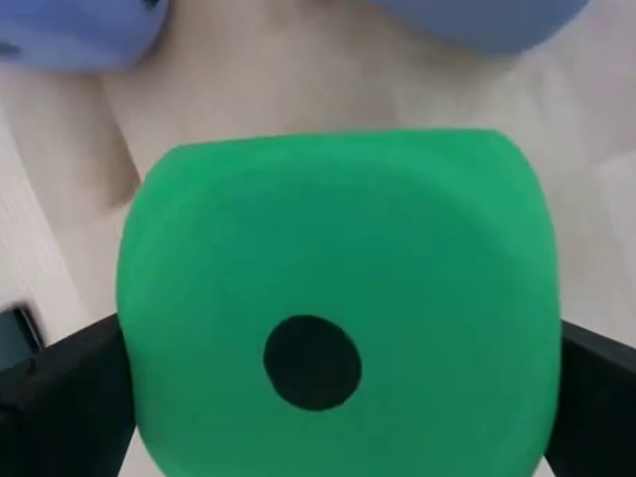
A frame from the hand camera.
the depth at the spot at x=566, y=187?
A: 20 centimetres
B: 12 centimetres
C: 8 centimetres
B
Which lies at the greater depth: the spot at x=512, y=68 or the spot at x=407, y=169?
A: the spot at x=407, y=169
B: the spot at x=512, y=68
B
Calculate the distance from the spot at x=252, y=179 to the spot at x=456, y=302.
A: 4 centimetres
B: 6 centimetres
A
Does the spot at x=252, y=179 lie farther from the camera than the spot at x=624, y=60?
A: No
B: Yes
A
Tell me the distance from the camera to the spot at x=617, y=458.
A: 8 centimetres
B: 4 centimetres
A
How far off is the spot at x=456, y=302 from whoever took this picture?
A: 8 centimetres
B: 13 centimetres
A
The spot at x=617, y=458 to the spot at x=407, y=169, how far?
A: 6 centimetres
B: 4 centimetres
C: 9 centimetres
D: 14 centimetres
A
